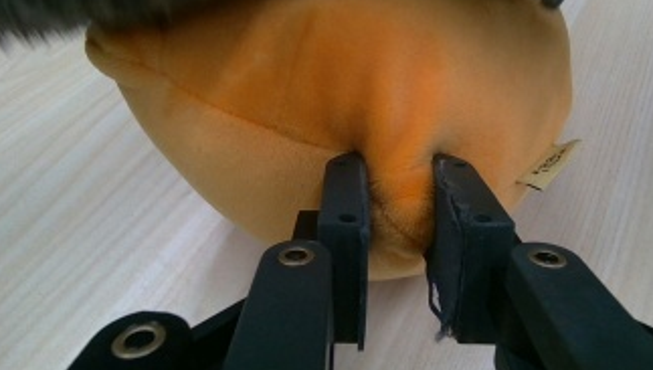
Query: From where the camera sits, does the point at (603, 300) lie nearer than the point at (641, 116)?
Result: Yes
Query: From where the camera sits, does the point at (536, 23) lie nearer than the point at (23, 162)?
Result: Yes
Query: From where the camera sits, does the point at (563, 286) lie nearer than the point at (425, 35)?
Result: Yes
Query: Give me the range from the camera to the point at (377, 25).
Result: 0.095 m
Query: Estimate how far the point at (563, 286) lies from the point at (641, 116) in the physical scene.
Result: 0.189 m
